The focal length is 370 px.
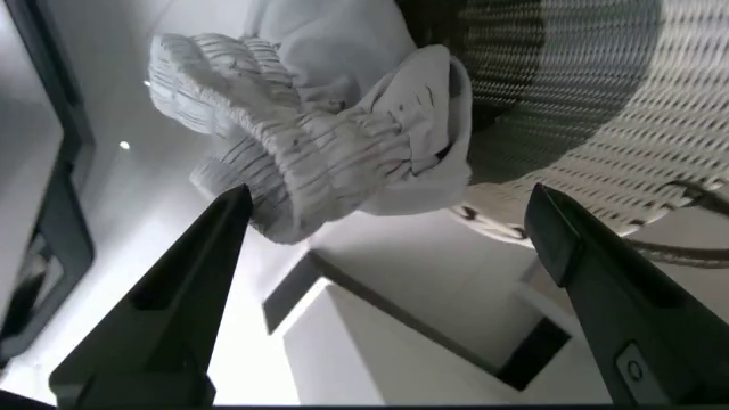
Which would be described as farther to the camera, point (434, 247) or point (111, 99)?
point (434, 247)

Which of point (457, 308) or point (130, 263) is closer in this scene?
point (130, 263)

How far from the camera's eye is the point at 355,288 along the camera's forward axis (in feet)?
2.616

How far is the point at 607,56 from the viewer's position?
0.483m

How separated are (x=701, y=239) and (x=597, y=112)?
1.735 feet

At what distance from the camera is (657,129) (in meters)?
0.403

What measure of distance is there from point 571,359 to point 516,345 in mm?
162

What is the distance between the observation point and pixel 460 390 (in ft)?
2.422

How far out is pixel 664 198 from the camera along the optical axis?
306 mm

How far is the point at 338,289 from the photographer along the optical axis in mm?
677

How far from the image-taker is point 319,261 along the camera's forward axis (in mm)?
741

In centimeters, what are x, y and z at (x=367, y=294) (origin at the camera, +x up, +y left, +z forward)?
(-20.0, -1.2, 81.4)

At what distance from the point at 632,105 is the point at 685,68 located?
0.204 feet

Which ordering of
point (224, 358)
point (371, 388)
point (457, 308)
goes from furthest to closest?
point (457, 308) > point (224, 358) > point (371, 388)

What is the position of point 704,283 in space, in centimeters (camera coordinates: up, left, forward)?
(-15.6, -67.7, 71.5)

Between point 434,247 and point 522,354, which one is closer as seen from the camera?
point 434,247

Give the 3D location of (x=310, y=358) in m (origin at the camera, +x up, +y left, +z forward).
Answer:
(-0.237, 0.079, 0.562)

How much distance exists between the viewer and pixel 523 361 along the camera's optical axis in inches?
41.96

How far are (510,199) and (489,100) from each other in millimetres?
307

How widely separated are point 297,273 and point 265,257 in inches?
2.65

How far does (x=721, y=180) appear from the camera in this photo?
31.3 cm

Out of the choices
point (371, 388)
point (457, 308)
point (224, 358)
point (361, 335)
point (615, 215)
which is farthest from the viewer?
point (457, 308)

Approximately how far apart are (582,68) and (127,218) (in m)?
0.721
